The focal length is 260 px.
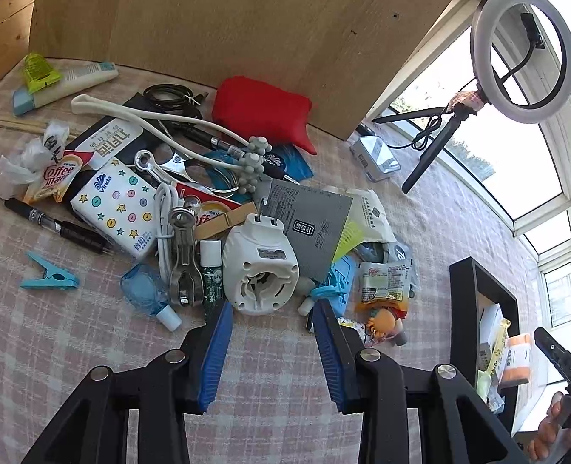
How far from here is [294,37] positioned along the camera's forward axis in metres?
0.253

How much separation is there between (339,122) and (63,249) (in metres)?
0.368

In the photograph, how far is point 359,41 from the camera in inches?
10.05

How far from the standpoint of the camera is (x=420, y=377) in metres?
0.068

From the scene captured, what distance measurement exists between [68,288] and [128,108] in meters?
0.179

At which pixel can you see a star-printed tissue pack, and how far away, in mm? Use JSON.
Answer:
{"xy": [117, 208], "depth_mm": 162}

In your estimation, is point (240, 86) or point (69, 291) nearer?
point (69, 291)

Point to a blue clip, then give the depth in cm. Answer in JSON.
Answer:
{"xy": [51, 276], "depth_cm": 13.4}

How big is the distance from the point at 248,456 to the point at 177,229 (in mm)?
192

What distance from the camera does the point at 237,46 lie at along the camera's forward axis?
259 mm

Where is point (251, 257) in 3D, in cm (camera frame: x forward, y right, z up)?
(17.0, -2.2, -1.7)

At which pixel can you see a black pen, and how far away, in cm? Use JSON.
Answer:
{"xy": [58, 225], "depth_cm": 15.1}

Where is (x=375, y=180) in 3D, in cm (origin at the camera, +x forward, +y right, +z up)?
(36.5, 13.3, 7.5)

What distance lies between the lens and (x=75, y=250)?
0.161m

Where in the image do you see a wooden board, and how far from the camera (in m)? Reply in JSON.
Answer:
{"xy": [236, 25], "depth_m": 0.237}

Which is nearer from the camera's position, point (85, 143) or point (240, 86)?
point (85, 143)

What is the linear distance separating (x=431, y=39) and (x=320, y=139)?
0.276 meters

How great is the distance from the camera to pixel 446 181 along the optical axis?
1.754ft

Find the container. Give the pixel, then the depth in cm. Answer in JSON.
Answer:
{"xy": [461, 289], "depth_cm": 35.0}

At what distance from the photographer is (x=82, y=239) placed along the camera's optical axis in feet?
0.524

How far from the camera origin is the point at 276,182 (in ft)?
0.759

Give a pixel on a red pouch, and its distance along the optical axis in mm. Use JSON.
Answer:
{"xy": [266, 112], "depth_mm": 266}

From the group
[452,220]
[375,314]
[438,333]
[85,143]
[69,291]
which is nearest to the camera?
[69,291]
